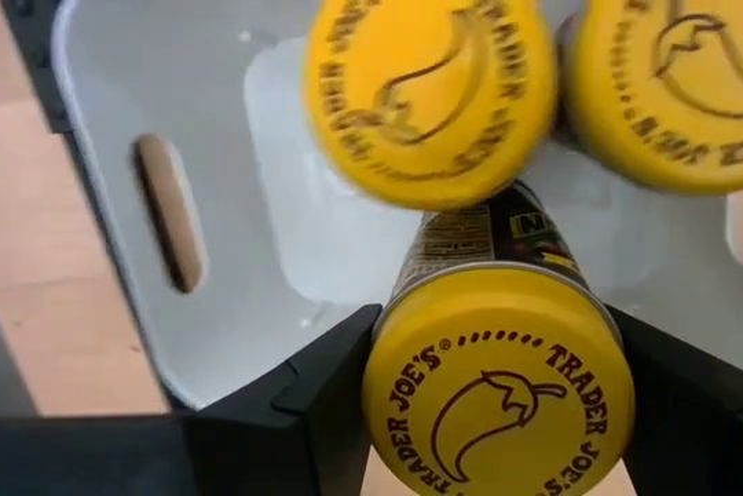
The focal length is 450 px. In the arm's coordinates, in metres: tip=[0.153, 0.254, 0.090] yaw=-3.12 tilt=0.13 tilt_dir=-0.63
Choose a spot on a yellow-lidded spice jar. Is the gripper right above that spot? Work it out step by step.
Yellow-lidded spice jar: pixel (498, 379)
Where the gripper would land: (480, 330)
Gap right in the picture ≈ 0.004 m
Gap up in the picture ≈ 0.008 m (measured in the arm's xy plane; from this camera angle, the point appears below the landing spot)
Picture right, in the arm's axes = (cos(yaw), sin(yaw)) = (cos(-3.12), sin(-3.12)) = (-1.000, -0.022)
Picture up, in the arm's axes = (-sin(yaw), cos(yaw)) = (0.022, -1.000)
Move = gap right × picture right + gap up × picture up = 0.004 × (-1.000, -0.022) + 0.008 × (0.022, -1.000) = (-0.004, -0.008) m
New position = tip + move = (0.153, 0.254) + (-0.004, -0.008) = (0.149, 0.246) m
Length of the move = √((-0.004)² + (-0.008)²) = 0.009 m
Lined up (within 0.02 m)? 0.009 < 0.02, so yes
